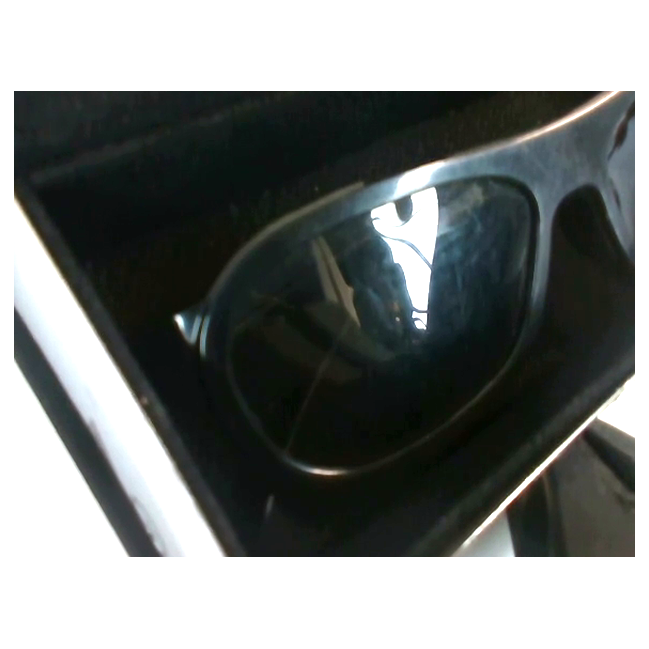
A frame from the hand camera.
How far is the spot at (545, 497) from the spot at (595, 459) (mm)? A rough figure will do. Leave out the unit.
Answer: 14
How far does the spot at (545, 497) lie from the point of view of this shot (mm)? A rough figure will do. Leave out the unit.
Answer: 88
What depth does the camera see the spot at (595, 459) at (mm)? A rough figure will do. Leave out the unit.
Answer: 96
